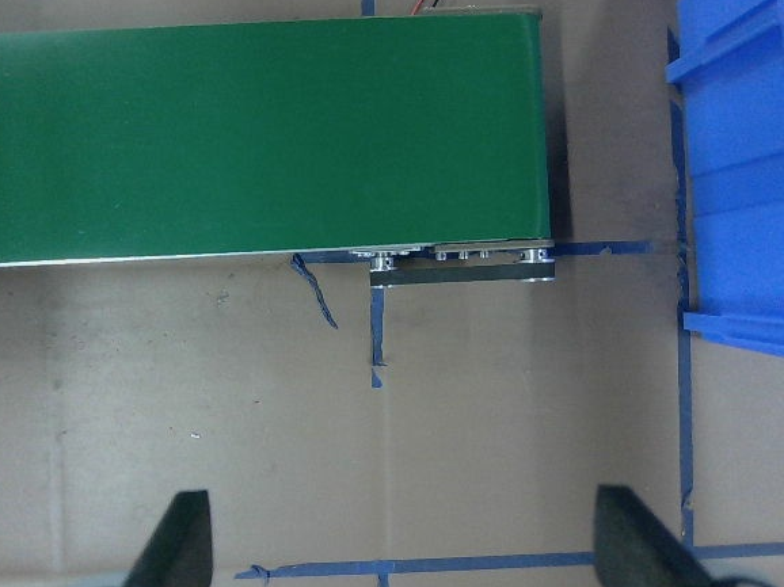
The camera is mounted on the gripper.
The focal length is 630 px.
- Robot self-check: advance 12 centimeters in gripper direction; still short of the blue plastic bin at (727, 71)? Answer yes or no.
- Yes
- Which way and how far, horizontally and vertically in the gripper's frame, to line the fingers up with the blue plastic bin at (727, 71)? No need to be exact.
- Go 24 centimeters to the right and 16 centimeters up.
